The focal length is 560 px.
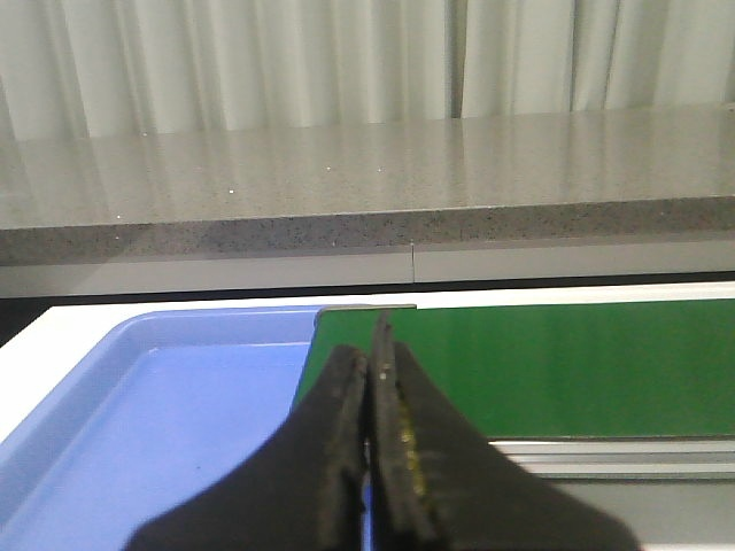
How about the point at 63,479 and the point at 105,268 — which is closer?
the point at 63,479

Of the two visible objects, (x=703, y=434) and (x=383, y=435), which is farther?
(x=703, y=434)

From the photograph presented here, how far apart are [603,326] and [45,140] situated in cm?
117.0

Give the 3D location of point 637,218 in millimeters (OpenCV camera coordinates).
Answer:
(271, -31, 570)

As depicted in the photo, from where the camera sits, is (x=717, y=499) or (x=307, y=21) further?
(x=307, y=21)

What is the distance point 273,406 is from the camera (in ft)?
1.457

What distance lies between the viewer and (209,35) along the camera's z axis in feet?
3.643

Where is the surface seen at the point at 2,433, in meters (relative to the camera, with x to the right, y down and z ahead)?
(-0.278, 0.139, 0.431)

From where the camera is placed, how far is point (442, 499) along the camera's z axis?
65mm

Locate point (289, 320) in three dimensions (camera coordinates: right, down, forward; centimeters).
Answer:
(-7.3, 6.6, 52.6)

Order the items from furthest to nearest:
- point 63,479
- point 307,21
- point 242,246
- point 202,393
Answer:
point 307,21, point 242,246, point 202,393, point 63,479

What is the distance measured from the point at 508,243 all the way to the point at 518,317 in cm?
19.2

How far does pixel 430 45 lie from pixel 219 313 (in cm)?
75.4

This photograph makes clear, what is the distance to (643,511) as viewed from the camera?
0.323m

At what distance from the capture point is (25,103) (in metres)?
1.118

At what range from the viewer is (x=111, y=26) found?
1.094 meters

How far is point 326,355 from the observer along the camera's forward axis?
1.300 ft

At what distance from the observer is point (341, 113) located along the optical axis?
1.161 m

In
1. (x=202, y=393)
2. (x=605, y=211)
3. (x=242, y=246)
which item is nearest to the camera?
(x=202, y=393)

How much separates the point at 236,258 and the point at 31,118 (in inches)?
30.68

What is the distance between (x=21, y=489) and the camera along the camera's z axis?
366mm

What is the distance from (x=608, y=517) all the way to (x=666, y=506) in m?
0.321

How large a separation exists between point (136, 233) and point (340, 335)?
0.316 metres
